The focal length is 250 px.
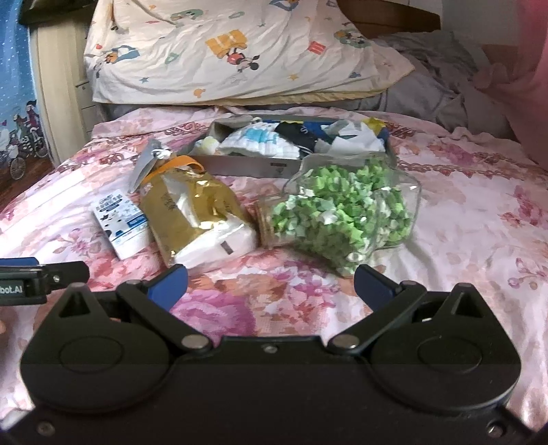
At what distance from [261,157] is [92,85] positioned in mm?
738

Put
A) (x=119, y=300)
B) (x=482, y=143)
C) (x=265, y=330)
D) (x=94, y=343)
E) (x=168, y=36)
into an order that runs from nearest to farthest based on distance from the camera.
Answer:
1. (x=94, y=343)
2. (x=119, y=300)
3. (x=265, y=330)
4. (x=482, y=143)
5. (x=168, y=36)

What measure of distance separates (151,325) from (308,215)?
0.208 meters

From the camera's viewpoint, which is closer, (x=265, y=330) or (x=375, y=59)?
(x=265, y=330)

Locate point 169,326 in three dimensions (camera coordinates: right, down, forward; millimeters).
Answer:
(-30, 30, 65)

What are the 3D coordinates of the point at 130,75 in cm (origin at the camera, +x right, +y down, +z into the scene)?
(-44.7, -44.1, 63.3)

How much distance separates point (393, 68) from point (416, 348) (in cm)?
84.1

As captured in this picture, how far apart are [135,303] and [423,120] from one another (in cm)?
79.2

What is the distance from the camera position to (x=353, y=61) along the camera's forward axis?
0.646 metres

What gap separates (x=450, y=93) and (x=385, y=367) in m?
0.918

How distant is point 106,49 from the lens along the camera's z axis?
0.634 meters

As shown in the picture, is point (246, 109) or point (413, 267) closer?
point (413, 267)

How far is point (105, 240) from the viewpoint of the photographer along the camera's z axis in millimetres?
305

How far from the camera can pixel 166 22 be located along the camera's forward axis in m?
0.762

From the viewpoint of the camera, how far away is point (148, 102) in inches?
26.07

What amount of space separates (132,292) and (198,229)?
0.561 feet

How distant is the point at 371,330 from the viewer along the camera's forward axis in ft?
0.210

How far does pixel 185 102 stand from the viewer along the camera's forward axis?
68.2cm

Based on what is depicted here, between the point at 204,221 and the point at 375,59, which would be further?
the point at 375,59

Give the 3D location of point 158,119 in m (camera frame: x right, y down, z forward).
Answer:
(-0.333, -0.282, 0.663)

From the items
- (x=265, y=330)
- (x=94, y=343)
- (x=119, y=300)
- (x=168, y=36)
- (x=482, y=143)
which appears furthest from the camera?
(x=168, y=36)

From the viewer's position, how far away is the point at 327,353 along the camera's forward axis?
5.7 cm

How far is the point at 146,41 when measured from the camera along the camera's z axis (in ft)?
2.240
